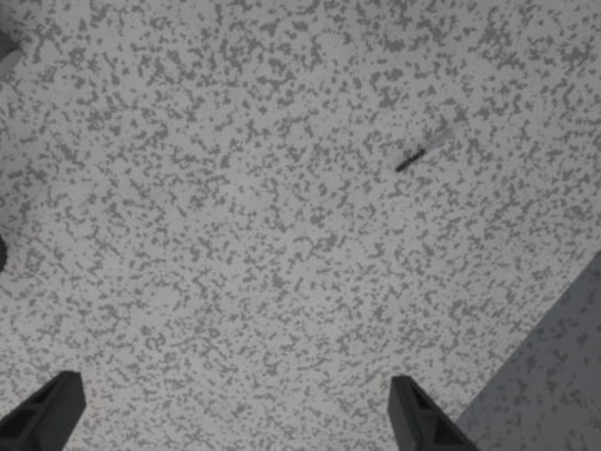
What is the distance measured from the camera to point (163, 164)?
0.178 m

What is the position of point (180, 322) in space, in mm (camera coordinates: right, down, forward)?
(-57, 46, 206)

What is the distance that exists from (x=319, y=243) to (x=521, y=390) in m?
0.365

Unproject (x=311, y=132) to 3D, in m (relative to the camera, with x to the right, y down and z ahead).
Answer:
(0.004, -0.038, 0.179)

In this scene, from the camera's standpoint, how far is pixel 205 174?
181 millimetres

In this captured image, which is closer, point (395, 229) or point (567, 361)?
point (395, 229)

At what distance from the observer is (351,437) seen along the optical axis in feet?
0.791

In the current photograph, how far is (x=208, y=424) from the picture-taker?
22.9 cm

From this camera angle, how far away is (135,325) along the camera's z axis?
20.4 centimetres

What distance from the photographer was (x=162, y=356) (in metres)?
0.212

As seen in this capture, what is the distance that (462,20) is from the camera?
169 mm

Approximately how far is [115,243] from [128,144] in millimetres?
45

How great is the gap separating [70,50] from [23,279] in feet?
0.336

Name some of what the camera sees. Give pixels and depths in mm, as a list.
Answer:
- bolt (426, 149): 182 mm

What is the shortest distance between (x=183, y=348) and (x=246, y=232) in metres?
0.069

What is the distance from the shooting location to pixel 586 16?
0.173 meters
